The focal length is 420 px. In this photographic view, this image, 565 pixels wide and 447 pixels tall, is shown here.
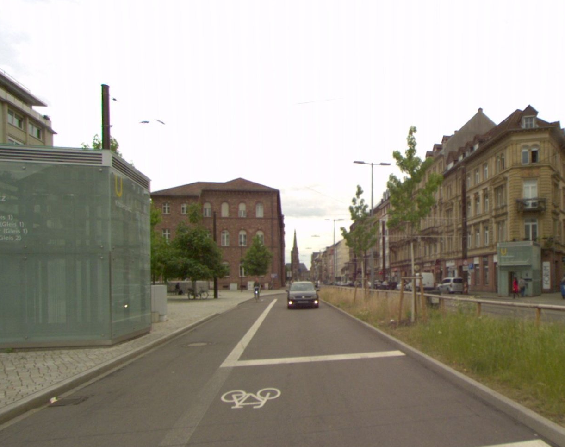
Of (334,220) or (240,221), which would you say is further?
(240,221)

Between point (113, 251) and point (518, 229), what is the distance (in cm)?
3674

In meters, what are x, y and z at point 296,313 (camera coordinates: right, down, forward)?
(0.79, 4.32, 19.92)

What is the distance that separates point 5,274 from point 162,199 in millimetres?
62684

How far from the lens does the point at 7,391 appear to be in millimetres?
7069

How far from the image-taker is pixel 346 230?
21.1 m

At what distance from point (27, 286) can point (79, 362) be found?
2.11 metres

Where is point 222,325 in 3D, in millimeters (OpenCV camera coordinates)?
(-2115, 3848, 16035)

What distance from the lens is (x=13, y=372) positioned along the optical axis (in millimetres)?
8434

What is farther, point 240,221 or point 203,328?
point 240,221

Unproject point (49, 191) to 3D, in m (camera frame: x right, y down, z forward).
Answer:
(-4.83, -0.59, 10.37)

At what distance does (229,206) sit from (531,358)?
7003cm

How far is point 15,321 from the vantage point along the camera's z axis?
1000cm

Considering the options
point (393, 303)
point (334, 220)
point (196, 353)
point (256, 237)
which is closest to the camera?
point (196, 353)

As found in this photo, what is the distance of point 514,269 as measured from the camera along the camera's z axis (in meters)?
31.4

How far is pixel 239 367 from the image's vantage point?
8.16 meters

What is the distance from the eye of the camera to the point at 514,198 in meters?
37.1

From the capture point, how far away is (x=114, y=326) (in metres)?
10.5

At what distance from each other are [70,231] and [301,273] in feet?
224

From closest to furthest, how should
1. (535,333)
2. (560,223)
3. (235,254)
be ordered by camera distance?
(535,333)
(560,223)
(235,254)

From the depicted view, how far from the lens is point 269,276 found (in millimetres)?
72000

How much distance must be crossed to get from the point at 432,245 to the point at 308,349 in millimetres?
55338

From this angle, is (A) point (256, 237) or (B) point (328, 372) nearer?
(B) point (328, 372)
